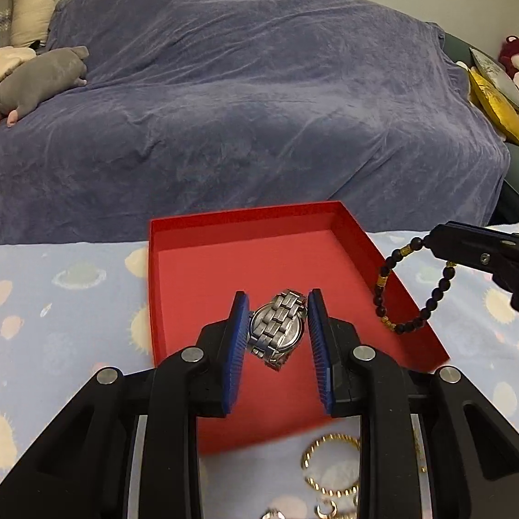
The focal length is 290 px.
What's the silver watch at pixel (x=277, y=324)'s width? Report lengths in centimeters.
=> 2.2 centimeters.
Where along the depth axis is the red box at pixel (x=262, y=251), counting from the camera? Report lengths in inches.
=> 13.7 inches.
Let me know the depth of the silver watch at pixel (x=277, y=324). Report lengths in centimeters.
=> 11.5 centimeters.
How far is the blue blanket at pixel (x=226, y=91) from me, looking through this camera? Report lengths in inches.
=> 31.6 inches.
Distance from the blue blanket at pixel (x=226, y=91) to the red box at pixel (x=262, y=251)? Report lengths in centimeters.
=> 65.9 centimeters.
